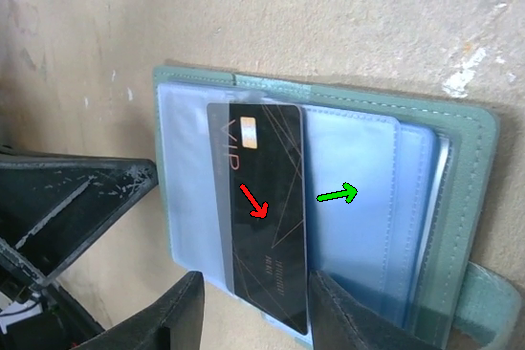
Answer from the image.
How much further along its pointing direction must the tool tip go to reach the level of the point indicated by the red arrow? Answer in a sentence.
Projected onto the approach axis, the distance from the fingertips to the point indicated by the red arrow comes to 2.2 cm.
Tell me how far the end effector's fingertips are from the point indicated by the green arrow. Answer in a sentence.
The straight-line distance between the gripper tips and the point indicated by the green arrow is 4.8 cm.
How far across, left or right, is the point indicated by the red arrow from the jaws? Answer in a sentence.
Taken left-right from the claw, the point indicated by the red arrow is located 0.3 cm to the right.
